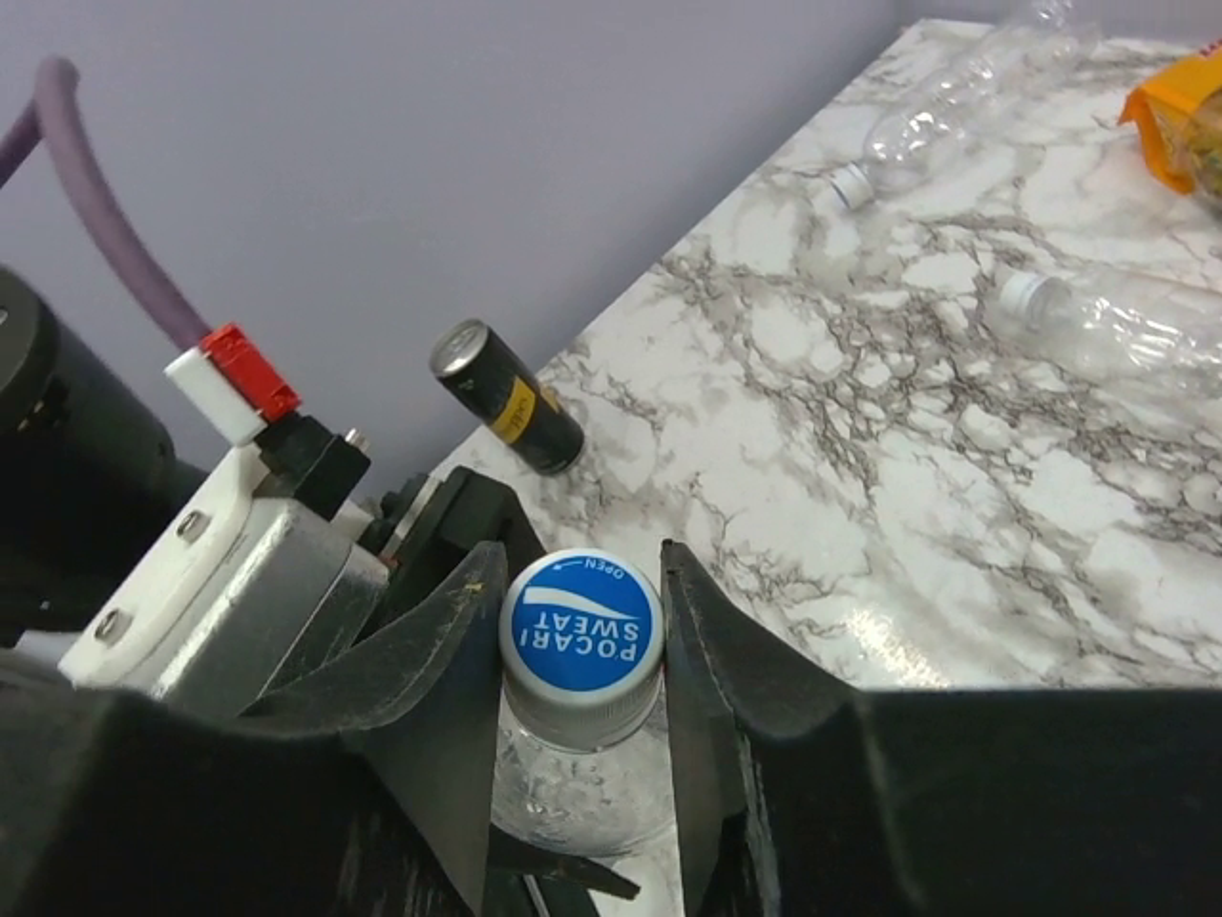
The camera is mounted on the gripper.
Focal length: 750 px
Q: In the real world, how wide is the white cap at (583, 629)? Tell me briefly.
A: The width across the white cap at (583, 629) works out to 2.7 centimeters.
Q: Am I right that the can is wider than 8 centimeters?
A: No.
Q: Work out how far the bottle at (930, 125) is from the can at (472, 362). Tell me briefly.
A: The distance from the bottle at (930, 125) to the can at (472, 362) is 41.1 centimeters.
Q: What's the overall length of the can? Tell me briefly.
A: The estimate for the length of the can is 14.8 centimeters.
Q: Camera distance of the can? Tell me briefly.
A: The z-distance from the camera to the can is 54.3 centimeters.
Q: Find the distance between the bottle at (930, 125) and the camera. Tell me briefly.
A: In camera coordinates, the bottle at (930, 125) has a depth of 59.6 centimeters.
